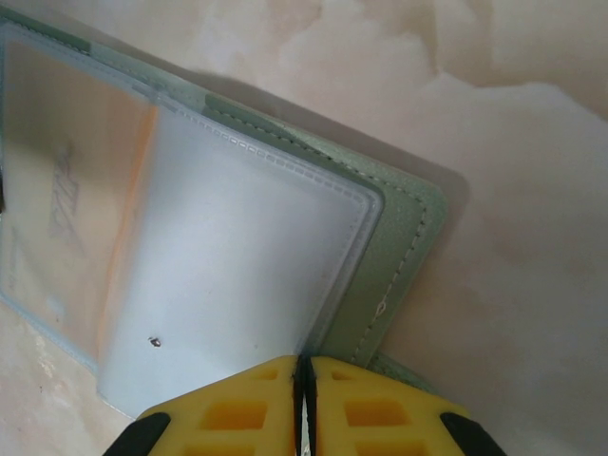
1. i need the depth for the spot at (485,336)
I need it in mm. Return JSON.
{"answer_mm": 78}
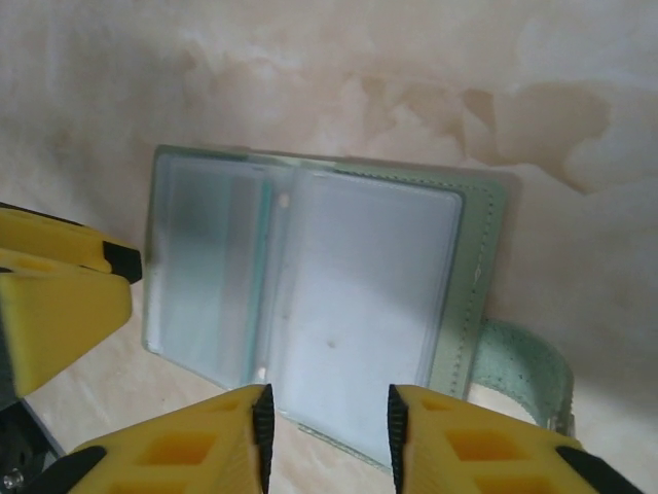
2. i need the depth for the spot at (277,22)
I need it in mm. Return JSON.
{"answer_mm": 158}
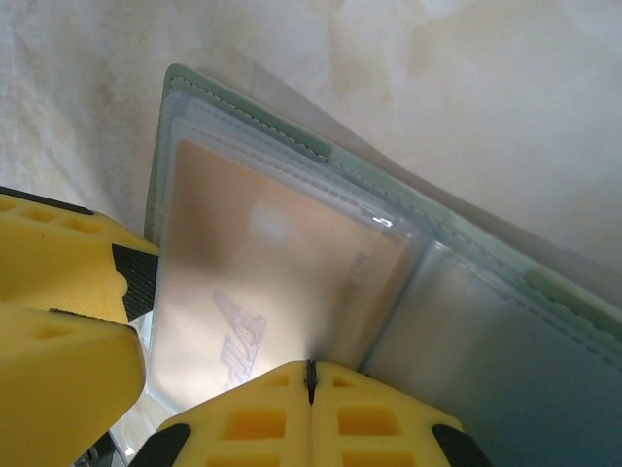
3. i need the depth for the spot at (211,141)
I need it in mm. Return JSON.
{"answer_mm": 105}
